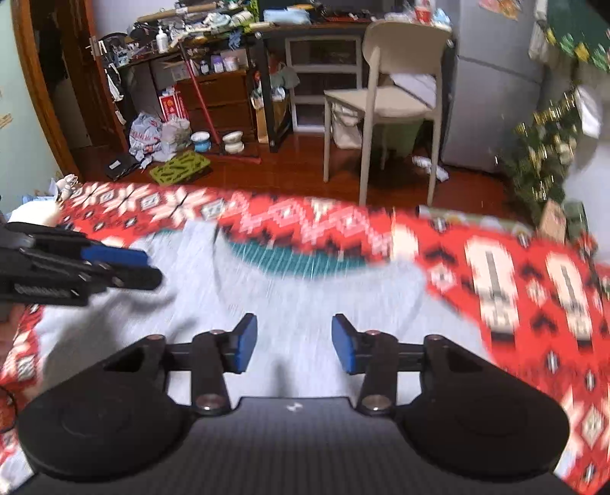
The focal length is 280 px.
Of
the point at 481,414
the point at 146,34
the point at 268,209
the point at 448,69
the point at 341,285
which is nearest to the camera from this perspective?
the point at 481,414

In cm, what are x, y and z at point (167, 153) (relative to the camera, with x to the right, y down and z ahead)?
(-86.6, -67.2, 172.8)

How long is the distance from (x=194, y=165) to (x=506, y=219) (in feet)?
5.237

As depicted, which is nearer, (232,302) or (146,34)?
(232,302)

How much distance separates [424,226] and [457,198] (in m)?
1.039

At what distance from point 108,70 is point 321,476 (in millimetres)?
2248

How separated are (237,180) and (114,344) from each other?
125.5 centimetres

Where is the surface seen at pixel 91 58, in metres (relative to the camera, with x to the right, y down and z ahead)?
(-1.502, -1.437, 1.312)

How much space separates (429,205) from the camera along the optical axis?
111.2 cm

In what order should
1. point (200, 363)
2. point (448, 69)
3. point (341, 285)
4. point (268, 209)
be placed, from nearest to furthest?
point (200, 363)
point (341, 285)
point (268, 209)
point (448, 69)

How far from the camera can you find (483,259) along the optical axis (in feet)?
0.893

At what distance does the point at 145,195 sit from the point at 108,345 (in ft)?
0.937

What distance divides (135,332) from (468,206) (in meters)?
1.310

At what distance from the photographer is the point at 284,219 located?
0.354 m

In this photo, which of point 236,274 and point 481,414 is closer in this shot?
point 481,414

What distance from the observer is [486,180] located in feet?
4.054

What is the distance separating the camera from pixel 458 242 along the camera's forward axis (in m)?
0.295

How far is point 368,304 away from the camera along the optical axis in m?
0.237

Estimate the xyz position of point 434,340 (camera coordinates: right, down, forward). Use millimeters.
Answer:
(49, 31, 85)

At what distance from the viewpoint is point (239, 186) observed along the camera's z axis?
4.432 feet

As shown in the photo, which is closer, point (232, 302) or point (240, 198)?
point (232, 302)

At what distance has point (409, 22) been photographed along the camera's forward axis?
21.58 inches

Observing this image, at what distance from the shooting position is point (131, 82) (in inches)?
71.27
